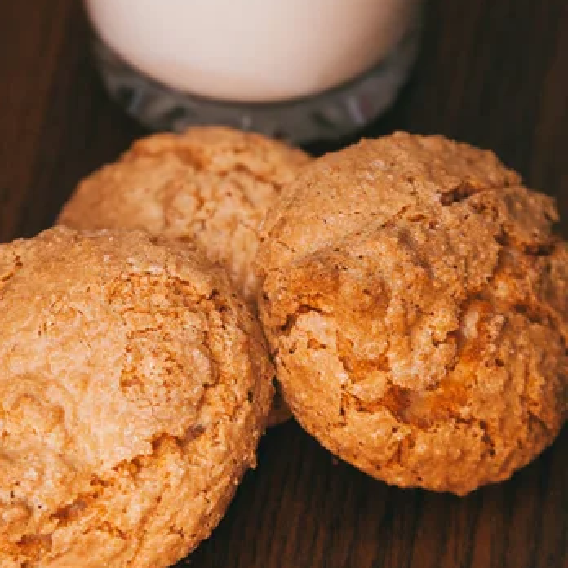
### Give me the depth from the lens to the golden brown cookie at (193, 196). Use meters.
Approximately 0.433 m

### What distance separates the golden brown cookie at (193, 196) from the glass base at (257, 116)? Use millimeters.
Approximately 47 mm

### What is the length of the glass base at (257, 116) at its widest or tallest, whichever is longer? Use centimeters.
Approximately 5.9 cm

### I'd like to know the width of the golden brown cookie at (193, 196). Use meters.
Approximately 0.058 m

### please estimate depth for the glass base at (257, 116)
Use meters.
Approximately 0.476 m

